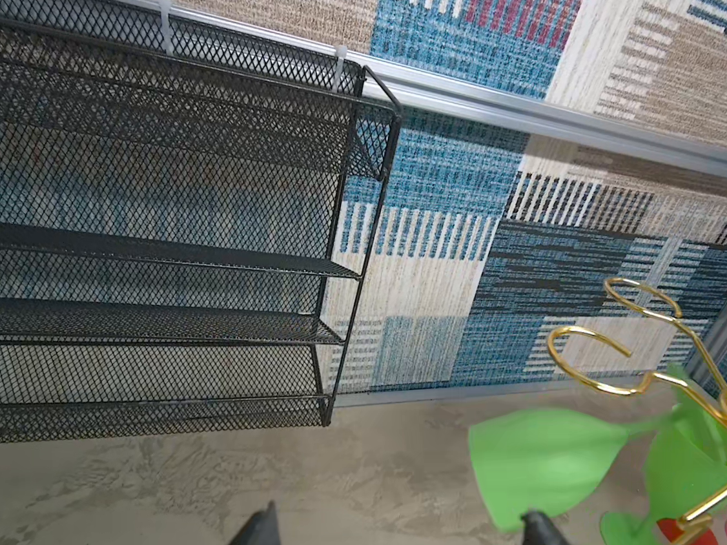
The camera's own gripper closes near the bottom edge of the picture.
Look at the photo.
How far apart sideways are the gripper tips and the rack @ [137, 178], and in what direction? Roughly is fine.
243 millimetres left
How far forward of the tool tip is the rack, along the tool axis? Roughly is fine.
about 353 millimetres
